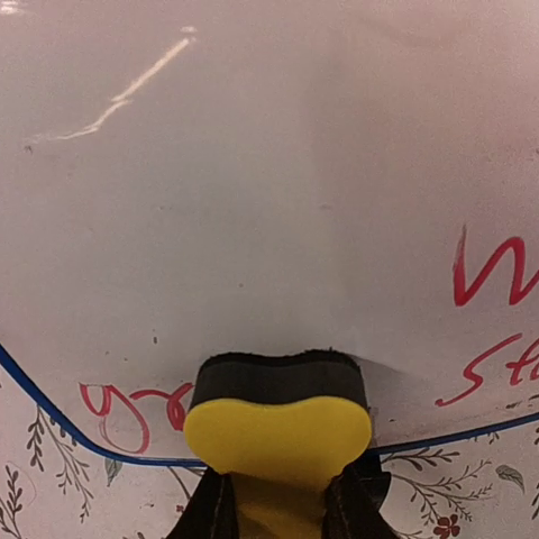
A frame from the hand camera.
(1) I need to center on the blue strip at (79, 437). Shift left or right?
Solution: Left.
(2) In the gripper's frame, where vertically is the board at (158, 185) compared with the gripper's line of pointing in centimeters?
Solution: Up: 7.5 cm.
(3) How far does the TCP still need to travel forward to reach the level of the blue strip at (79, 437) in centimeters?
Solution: Approximately 1.7 cm.
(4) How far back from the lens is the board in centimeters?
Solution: Approximately 5.5 cm.
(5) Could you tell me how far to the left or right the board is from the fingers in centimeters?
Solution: Left: 1.9 cm.
